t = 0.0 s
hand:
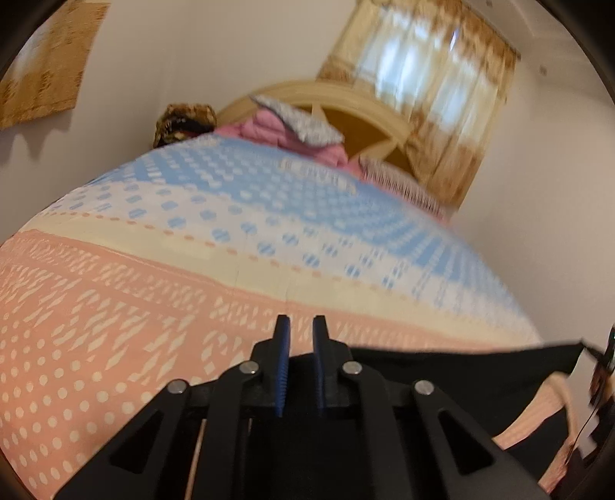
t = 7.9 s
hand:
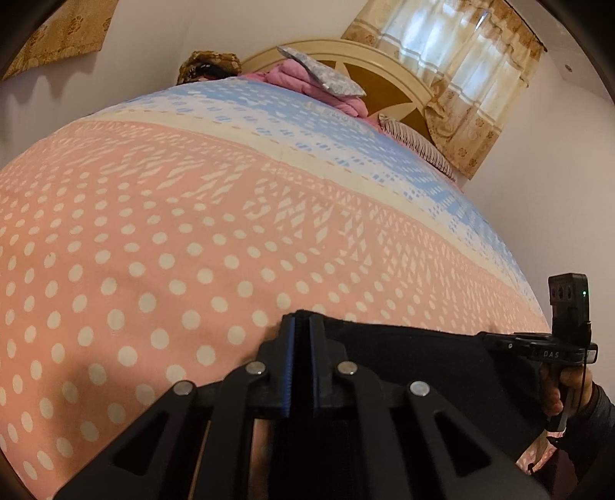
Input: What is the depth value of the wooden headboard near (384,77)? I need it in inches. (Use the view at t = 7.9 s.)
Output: 46.8in, roughly.
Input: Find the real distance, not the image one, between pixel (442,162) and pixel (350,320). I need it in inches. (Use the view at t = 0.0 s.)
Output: Estimated: 72.9in.
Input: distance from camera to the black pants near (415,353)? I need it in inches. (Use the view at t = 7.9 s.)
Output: I'd estimate 5.8in.
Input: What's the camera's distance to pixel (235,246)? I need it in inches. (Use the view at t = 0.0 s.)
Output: Its depth is about 13.0in.
